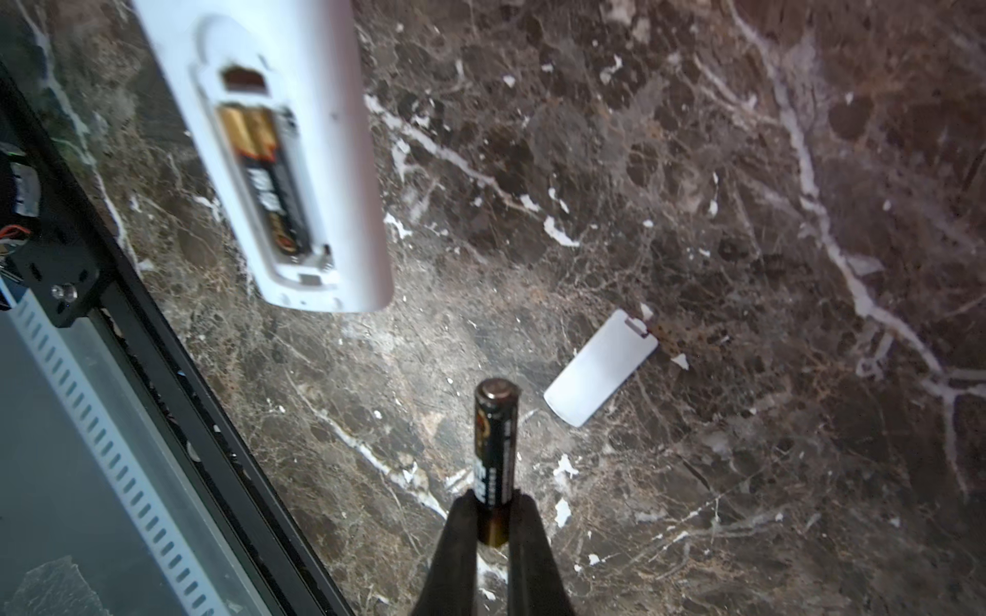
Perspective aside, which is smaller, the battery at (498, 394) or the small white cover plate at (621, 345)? battery
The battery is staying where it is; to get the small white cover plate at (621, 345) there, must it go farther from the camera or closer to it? closer
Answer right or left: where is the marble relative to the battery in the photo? right
